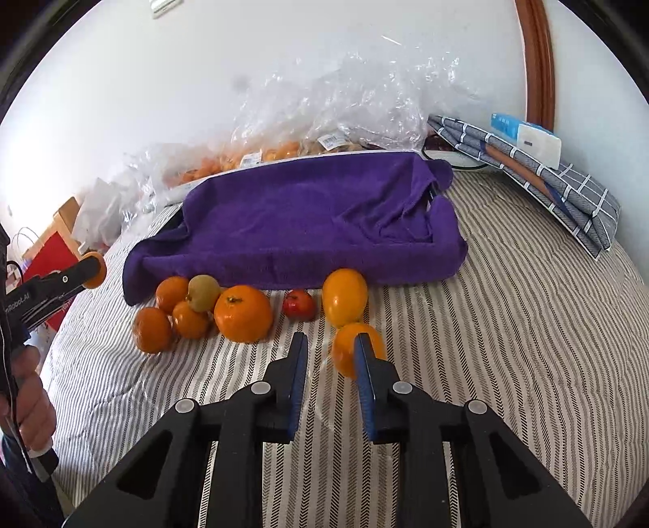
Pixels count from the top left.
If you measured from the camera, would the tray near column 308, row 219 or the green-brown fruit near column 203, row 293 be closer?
The green-brown fruit
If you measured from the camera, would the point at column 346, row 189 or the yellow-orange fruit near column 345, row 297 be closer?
The yellow-orange fruit near column 345, row 297
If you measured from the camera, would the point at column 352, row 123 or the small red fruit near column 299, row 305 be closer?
The small red fruit near column 299, row 305
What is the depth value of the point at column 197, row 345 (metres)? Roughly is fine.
About 0.18 metres
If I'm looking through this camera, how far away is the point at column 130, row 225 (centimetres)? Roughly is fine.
About 34 centimetres
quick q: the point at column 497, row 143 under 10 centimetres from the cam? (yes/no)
No
